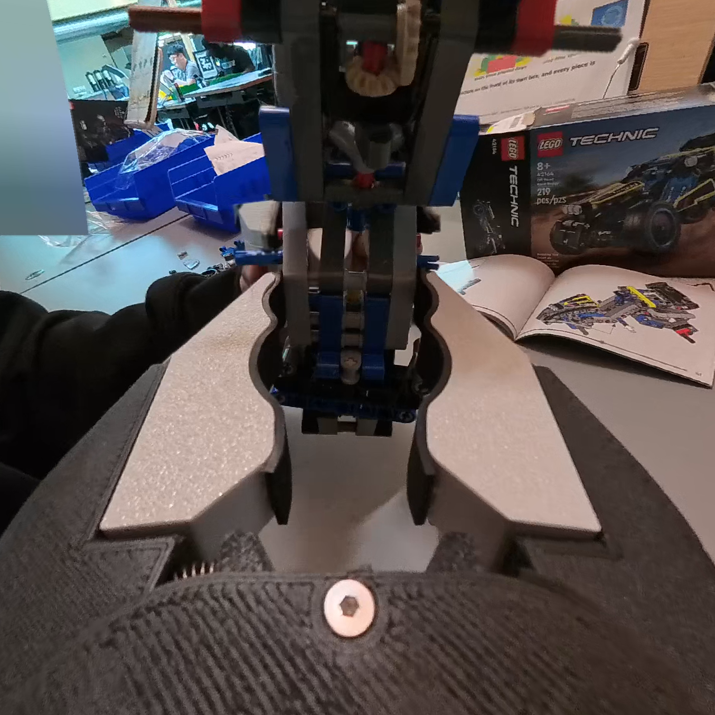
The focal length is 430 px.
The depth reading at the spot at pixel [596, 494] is 2.8 inches.
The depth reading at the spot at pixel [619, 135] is 12.5 inches.
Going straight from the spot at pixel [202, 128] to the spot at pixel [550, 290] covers 172.9 inches.
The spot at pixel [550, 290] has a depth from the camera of 15.5 inches.
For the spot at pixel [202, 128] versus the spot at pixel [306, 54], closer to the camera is the spot at pixel [306, 54].
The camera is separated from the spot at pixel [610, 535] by 2.6 inches.
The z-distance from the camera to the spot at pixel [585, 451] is 3.0 inches.
